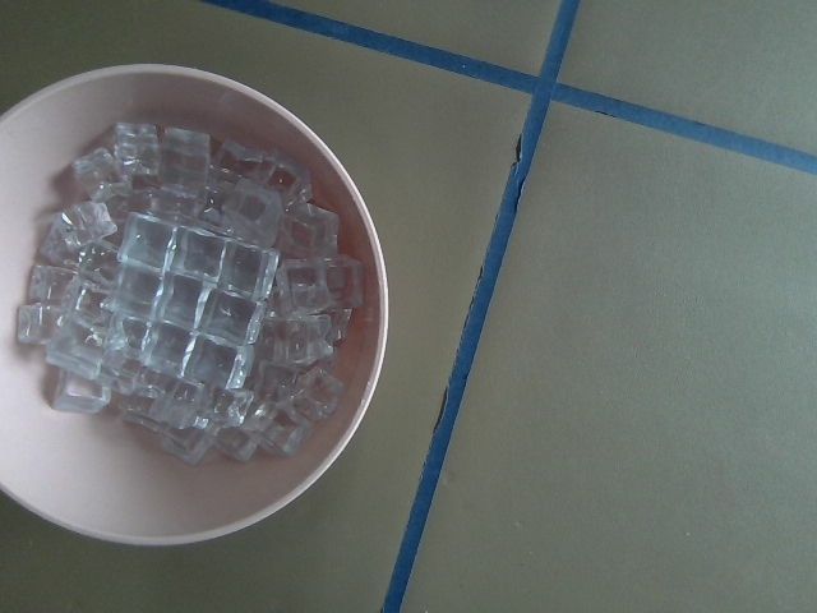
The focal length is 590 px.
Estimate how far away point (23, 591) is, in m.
0.348
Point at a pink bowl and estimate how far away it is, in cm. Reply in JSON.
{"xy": [92, 473], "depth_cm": 28.6}
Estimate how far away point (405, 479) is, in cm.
34.1
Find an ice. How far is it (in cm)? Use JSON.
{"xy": [78, 395], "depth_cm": 29.7}
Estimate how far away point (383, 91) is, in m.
0.334
